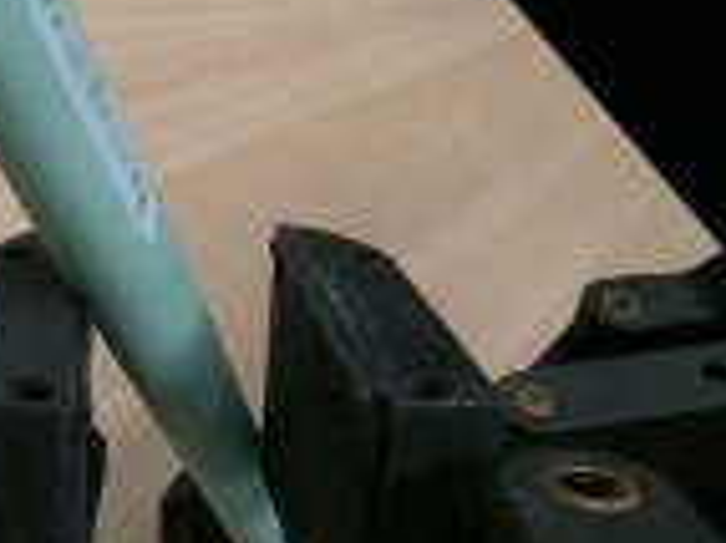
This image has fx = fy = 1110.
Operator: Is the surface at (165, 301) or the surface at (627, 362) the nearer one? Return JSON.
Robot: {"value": "surface at (165, 301)"}
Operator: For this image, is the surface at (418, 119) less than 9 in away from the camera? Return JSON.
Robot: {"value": false}
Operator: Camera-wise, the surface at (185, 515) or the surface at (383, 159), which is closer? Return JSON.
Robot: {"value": "surface at (185, 515)"}
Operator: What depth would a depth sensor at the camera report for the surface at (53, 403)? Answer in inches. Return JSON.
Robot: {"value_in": 3.0}
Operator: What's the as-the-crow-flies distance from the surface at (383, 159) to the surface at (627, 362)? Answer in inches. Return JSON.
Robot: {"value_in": 7.0}
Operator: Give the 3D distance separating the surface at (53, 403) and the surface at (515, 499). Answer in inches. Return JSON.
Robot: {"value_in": 1.3}
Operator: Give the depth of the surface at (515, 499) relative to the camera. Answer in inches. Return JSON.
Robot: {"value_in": 3.0}
